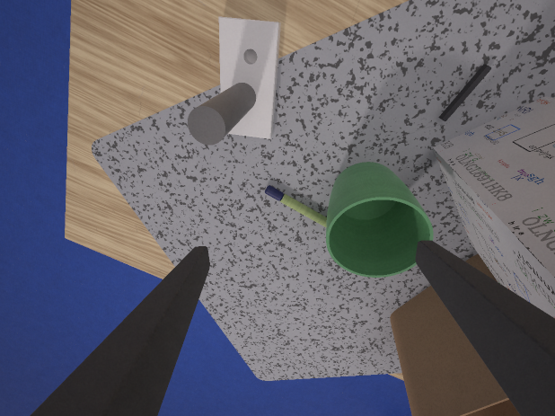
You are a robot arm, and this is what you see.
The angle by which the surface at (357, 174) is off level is 84 degrees.
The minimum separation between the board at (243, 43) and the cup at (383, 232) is 0.052 m.
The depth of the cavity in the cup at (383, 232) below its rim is 0.051 m.
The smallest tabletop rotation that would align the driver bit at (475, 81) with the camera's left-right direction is 63 degrees.
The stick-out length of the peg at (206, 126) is 0.062 m.
